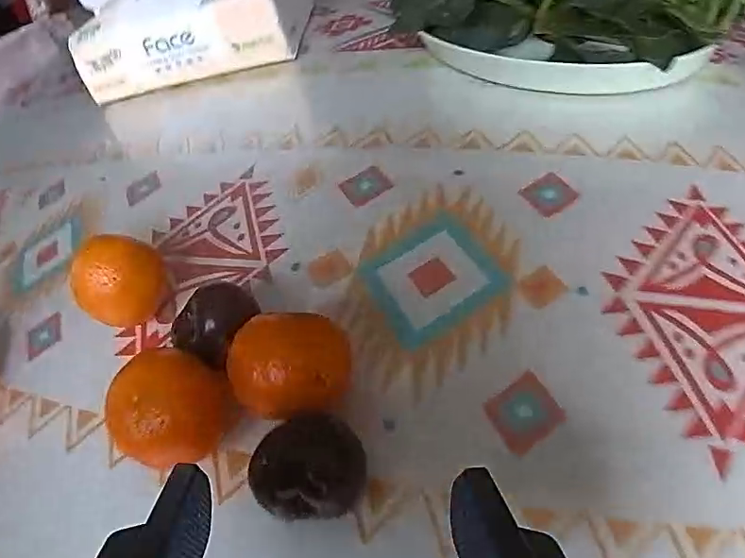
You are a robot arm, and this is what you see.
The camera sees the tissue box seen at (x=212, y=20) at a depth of 28.5cm.
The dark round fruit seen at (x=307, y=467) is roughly 2.8cm across.
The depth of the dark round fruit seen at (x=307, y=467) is 12.9cm.
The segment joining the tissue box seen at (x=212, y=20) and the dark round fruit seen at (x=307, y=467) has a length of 26.3cm.
